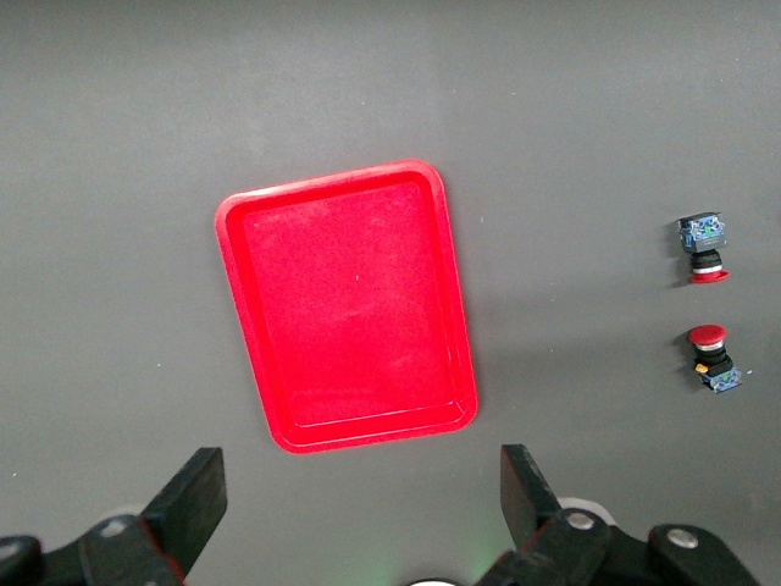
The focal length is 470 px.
Q: Would pulling the red-capped button seen at column 709, row 335 to the left bring it closer to the centre of the photo?
A: yes
Q: Placing a thin print of this photo face up on a lightbox and looking down, which side would the red-capped button seen at column 709, row 335 appear on: right or left?
A: right
